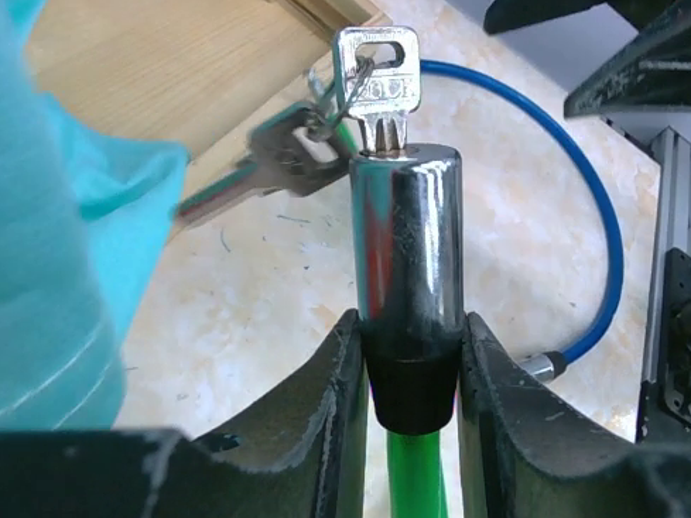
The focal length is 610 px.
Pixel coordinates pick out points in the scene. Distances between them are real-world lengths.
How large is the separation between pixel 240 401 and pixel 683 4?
1.007ft

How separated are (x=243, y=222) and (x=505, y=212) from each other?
0.805 feet

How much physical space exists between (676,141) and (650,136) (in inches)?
1.28

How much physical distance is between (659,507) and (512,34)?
0.745m

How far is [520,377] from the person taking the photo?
3.93 inches

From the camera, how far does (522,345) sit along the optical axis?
482 mm

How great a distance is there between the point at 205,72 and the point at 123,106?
7.3 centimetres

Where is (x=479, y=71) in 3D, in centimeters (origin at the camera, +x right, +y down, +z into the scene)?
(14.3, -19.9, 63.2)

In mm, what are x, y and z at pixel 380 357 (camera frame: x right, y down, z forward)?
(7, 20, 123)

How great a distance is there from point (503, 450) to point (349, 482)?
28 mm

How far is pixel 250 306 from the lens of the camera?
40.4 cm

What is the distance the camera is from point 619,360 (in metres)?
0.518

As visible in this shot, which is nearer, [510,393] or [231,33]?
[510,393]

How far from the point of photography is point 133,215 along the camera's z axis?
1.109 feet

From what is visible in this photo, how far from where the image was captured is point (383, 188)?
113mm

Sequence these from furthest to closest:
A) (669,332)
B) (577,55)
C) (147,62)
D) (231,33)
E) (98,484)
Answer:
(577,55), (669,332), (231,33), (147,62), (98,484)

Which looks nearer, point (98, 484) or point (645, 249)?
point (98, 484)

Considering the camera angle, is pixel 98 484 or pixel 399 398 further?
pixel 399 398

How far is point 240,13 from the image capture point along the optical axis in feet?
1.697

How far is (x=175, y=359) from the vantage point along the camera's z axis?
370 millimetres

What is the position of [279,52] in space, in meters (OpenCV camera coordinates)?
(-0.054, -0.172, 0.515)

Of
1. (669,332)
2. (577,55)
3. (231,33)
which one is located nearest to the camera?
(231,33)

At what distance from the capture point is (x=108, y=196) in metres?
0.349
